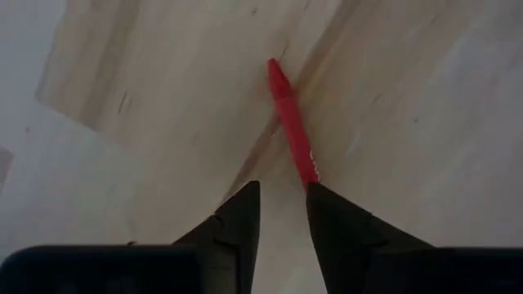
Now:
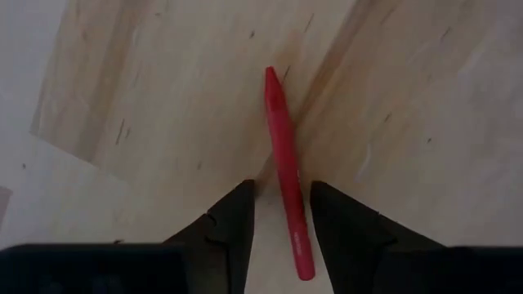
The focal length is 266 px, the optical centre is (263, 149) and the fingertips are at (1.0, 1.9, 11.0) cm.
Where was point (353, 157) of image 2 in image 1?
[343, 134]
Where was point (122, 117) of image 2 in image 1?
[126, 87]
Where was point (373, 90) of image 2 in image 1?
[362, 73]
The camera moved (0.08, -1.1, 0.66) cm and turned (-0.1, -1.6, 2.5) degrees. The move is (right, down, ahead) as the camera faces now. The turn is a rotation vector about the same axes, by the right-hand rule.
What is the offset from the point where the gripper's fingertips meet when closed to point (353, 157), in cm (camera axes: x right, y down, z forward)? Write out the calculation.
In image 1: (343, 134)
Lens distortion: small
Without the rotation = (343, 134) rotated by (0.1, 1.6, -2.5) degrees = (350, 130)
Shift in y = 130 - 157 = -27 px
Pixels from centre = 130 - 149 = -19 px
Depth = (focal length · move down - pixels from centre · move ahead) / shift = (266 · (-1.1) - (-19) · 0.66) / (-27) = (-292.6 - (-12.54)) / (-27) = -280.06 / (-27) = 10.4 cm
Right of the camera = (x - centre x) · depth / focal length = (353 - 263) · 10.4 / 266 = 3.5 cm
Down from the camera = (y - centre y) · depth / focal length = (157 - 149) · 10.4 / 266 = 0.3 cm
Offset = (right, down, depth) - fingertips = (3.5, 0.3, 10.4) - (1.0, 1.9, 11.0) = (2.5, -1.6, -0.6) cm
Between the fingers? maybe
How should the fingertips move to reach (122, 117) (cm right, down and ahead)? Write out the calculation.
In image 1: (126, 87)
Lens distortion: small
Without the rotation = (126, 87) rotated by (0.1, 1.6, -2.5) degrees = (133, 93)
Shift in y = 93 - 117 = -24 px
Pixels from centre = 93 - 149 = -56 px
Depth = (focal length · move down - pixels from centre · move ahead) / shift = (266 · (-1.1) - (-56) · 0.66) / (-24) = (-292.6 - (-36.96)) / (-24) = -255.64 / (-24) = 10.7 cm
Right of the camera = (x - centre x) · depth / focal length = (122 - 263) · 10.7 / 266 = -5.7 cm
Down from the camera = (y - centre y) · depth / focal length = (117 - 149) · 10.7 / 266 = -1.3 cm
Offset = (right, down, depth) - fingertips = (-5.7, -1.3, 10.7) - (1.0, 1.9, 11.0) = (-6.7, -3.2, -0.3) cm
Between the fingers? no
